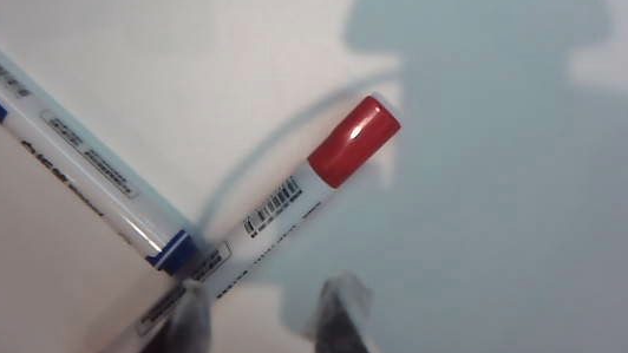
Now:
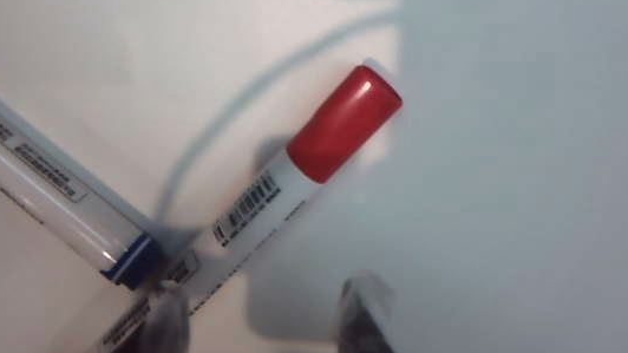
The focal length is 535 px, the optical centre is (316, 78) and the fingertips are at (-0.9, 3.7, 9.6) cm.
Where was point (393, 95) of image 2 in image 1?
[393, 120]
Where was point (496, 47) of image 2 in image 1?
[474, 93]
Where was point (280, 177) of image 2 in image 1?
[302, 181]
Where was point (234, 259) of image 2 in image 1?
[259, 249]
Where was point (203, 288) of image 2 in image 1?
[231, 274]
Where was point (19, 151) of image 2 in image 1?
[88, 155]
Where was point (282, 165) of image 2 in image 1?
[304, 172]
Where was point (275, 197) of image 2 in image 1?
[297, 198]
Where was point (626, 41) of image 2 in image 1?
[571, 94]
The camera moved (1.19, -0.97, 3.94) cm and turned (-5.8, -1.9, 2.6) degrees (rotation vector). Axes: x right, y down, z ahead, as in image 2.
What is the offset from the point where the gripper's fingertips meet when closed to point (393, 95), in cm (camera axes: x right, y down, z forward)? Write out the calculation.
Same point in image 1: (393, 120)
Lens distortion: small
Corrected for the turn = (393, 120) rotated by (5.8, 1.9, -2.6) degrees = (412, 62)
Disparity in y = 62 - 95 = -33 px
Pixels from centre = 62 - 78 = -16 px
Depth = (focal length · move down - pixels from centre · move ahead) / disparity = (535 · (-0.97) - (-16) · 3.94) / (-33) = (-518.95 - (-63.04)) / (-33) = -455.91 / (-33) = 13.8 cm
Right of the camera = (x - centre x) · depth / focal length = (393 - 316) · 13.8 / 535 = 2.0 cm
Down from the camera = (y - centre y) · depth / focal length = (95 - 78) · 13.8 / 535 = 0.4 cm
Offset = (right, down, depth) - fingertips = (2.0, 0.4, 13.8) - (-0.9, 3.7, 9.6) = (2.9, -3.3, 4.2) cm
Is that point where the fingertips would close? no
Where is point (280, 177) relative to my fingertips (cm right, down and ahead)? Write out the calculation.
Same point in image 1: (302, 181)
Lens distortion: small
Corrected for the turn = (302, 181) rotated by (5.8, 1.9, -2.6) degrees = (323, 126)
Disparity in y = 126 - 177 = -51 px
Pixels from centre = 126 - 78 = 48 px
Depth = (focal length · move down - pixels from centre · move ahead) / disparity = (535 · (-0.97) - 48 · 3.94) / (-51) = (-518.95 - 189.12) / (-51) = -708.07 / (-51) = 13.9 cm
Right of the camera = (x - centre x) · depth / focal length = (280 - 316) · 13.9 / 535 = -0.9 cm
Down from the camera = (y - centre y) · depth / focal length = (177 - 78) · 13.9 / 535 = 2.6 cm
Offset = (right, down, depth) - fingertips = (-0.9, 2.6, 13.9) - (-0.9, 3.7, 9.6) = (0.0, -1.1, 4.3) cm
Is that point where the fingertips would close? no
